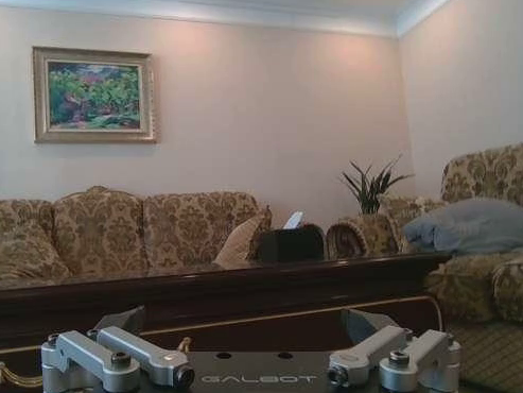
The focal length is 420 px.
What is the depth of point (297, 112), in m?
3.331
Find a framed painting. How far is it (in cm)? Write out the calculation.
Pixel: (93, 94)
Endpoints: (34, 94), (154, 94)
Size in pixels = 154 - 34 = 120 px
Actual size ~ 80.0 cm
Depth = focal length * actual size / size in pixels = 420 * 80.0 / 120 = 280.0 cm
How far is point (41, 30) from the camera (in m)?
2.823
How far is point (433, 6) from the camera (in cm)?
331.5
